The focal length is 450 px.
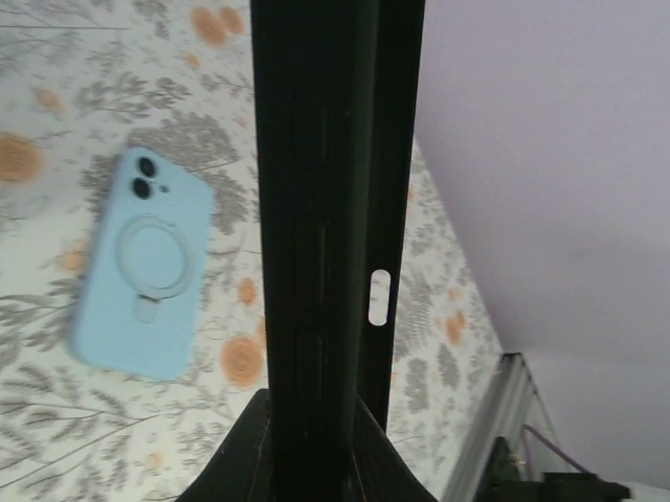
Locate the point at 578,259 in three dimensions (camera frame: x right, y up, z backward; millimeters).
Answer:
(381, -14, -740)

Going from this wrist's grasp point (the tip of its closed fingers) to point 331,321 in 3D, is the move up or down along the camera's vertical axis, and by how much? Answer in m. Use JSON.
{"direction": "up", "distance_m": 0.026}

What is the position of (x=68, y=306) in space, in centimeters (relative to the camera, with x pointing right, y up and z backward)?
(-15.4, -3.2, -25.0)

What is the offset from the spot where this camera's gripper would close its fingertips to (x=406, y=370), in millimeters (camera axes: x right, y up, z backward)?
(86, -102, -429)

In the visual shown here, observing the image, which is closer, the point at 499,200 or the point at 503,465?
the point at 503,465

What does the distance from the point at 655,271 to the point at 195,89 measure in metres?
0.689

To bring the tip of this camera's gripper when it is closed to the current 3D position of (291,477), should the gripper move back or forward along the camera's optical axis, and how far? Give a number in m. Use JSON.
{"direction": "back", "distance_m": 0.030}

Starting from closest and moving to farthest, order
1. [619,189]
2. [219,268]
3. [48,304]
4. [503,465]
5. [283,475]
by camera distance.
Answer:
1. [283,475]
2. [48,304]
3. [219,268]
4. [503,465]
5. [619,189]

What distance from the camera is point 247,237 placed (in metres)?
0.380

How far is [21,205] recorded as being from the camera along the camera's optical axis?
243 millimetres

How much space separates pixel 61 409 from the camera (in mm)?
232

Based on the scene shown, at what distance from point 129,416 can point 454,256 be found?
1.877 ft

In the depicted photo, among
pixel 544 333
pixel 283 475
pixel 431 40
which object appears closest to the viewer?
pixel 283 475

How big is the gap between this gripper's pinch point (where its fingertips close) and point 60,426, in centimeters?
20.4

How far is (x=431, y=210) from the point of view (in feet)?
2.326

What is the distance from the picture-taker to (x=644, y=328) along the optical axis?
72.8 centimetres

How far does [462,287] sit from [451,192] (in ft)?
0.570

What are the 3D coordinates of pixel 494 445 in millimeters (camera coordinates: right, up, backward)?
(219, -268, -642)

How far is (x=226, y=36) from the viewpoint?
43.2cm

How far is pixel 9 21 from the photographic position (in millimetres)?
266

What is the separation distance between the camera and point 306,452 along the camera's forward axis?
6.3 centimetres

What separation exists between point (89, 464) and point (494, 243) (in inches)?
27.44

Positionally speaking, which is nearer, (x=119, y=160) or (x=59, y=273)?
(x=59, y=273)

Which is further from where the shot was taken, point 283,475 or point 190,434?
point 190,434

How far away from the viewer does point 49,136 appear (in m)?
0.267

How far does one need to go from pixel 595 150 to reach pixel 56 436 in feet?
2.410

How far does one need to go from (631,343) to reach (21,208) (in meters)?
0.832
